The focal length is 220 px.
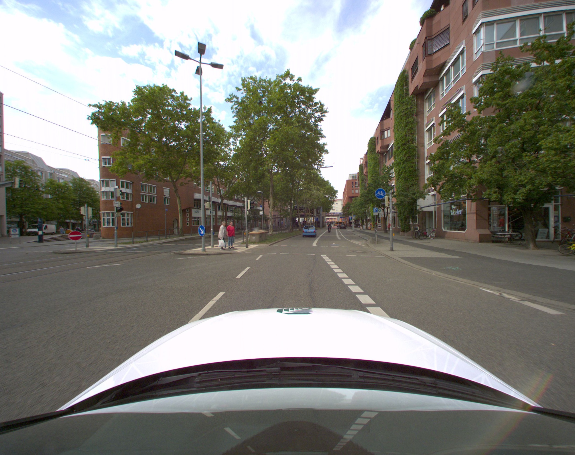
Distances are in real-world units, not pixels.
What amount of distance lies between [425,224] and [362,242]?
34.7 ft

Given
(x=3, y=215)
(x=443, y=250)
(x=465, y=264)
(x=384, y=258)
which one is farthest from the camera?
(x=3, y=215)

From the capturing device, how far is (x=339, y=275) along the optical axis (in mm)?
6456

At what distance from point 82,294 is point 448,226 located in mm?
24924

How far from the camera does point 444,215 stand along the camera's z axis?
2024 cm

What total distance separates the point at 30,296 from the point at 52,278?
7.70ft

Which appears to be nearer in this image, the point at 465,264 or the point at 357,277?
the point at 357,277

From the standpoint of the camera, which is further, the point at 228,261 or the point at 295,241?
the point at 295,241

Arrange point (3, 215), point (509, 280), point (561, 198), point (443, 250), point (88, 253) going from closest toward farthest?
point (509, 280), point (443, 250), point (88, 253), point (561, 198), point (3, 215)

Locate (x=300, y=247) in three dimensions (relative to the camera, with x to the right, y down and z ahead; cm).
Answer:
(58, 139, 1420)

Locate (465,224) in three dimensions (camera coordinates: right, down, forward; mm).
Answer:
(14968, -140, 18568)

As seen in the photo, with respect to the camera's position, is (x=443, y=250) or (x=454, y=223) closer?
(x=443, y=250)

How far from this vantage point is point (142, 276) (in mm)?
6616

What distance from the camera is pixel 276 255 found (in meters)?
10.8

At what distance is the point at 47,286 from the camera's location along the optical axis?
18.2 ft

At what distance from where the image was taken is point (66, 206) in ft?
157

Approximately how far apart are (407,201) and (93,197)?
251 ft

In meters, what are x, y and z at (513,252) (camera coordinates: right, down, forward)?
(11.55, 1.35, 11.21)

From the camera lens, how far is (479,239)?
50.1ft

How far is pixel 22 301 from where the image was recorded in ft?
14.8

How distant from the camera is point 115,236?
1298 inches

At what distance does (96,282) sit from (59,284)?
3.13ft

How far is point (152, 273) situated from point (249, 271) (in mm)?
3125
